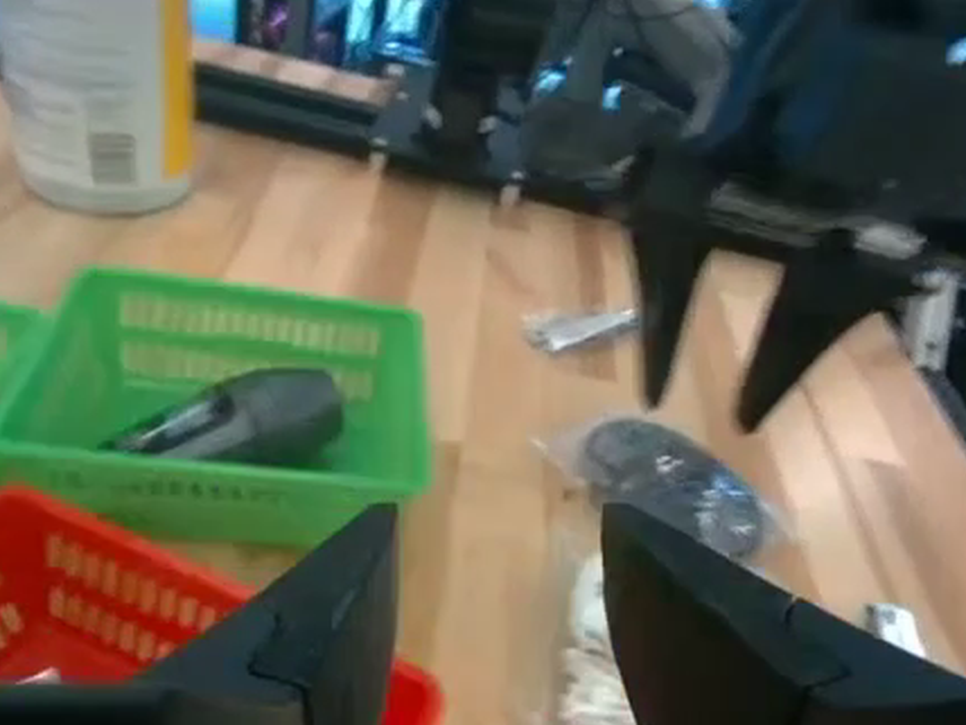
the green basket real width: 154 millimeters
